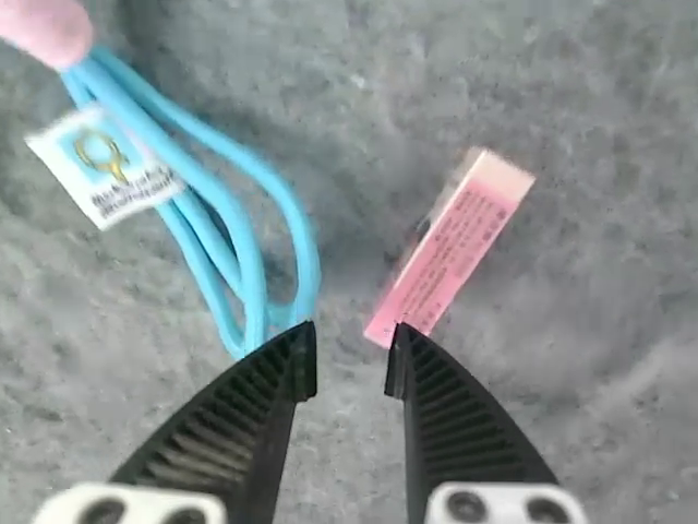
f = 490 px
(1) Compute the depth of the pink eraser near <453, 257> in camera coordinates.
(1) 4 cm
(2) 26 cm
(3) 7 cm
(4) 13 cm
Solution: 4
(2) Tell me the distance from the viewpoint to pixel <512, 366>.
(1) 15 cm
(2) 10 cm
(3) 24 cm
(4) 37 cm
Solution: 1
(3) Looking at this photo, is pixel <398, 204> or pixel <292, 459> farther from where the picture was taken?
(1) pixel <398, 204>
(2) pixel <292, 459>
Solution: 2
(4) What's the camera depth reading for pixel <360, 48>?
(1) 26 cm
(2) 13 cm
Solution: 2
